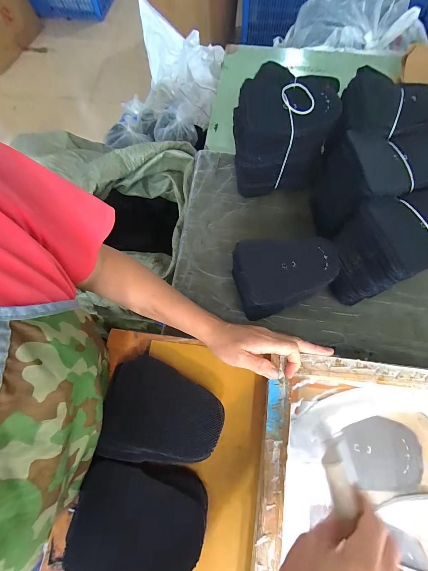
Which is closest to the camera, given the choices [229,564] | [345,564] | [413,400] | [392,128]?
[345,564]

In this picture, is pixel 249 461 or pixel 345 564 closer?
pixel 345 564

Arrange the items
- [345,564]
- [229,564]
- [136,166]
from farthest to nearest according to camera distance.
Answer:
[136,166] → [229,564] → [345,564]

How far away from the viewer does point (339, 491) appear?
0.661 ft

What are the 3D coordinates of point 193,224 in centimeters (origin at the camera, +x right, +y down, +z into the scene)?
(-3.7, -11.3, 48.7)

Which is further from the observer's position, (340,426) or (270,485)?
(340,426)

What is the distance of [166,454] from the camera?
277mm

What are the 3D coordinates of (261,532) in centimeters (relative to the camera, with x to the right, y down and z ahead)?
(5.3, 27.2, 24.4)

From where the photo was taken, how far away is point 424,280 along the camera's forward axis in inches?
16.68

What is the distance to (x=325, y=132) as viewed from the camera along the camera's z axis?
0.398 m

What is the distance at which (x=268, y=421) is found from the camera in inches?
11.31

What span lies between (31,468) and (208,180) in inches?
19.81

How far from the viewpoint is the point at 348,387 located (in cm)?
32.2

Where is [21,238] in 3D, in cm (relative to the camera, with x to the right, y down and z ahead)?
(-14.9, -3.4, 20.3)

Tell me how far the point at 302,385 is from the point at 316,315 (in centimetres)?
13.4

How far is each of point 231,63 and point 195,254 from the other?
2.188 feet

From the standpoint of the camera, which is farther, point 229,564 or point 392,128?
point 392,128

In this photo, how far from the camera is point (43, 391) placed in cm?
18.4

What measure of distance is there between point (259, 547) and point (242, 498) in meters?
0.046

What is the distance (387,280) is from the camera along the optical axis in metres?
0.317

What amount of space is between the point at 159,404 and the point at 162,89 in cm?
103.5

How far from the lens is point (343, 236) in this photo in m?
0.351

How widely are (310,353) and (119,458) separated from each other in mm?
272
